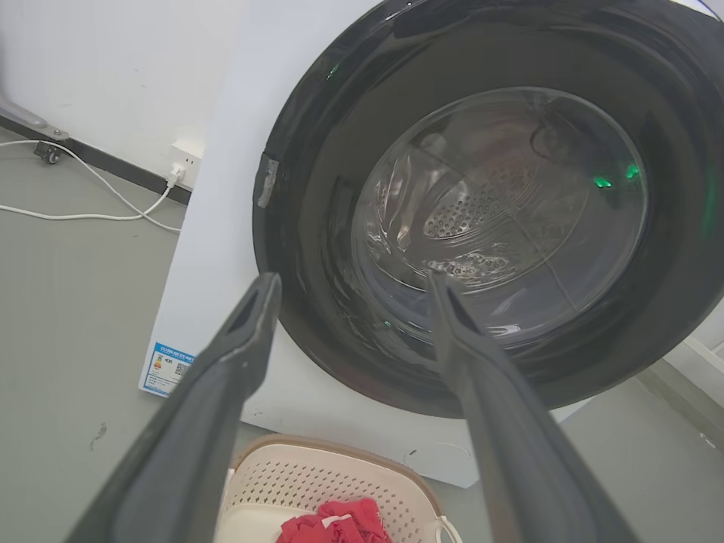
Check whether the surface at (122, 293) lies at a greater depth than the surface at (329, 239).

yep

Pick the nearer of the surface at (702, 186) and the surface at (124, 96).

surface at (702, 186)

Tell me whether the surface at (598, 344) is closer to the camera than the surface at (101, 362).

yep

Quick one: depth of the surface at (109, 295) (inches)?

28.5

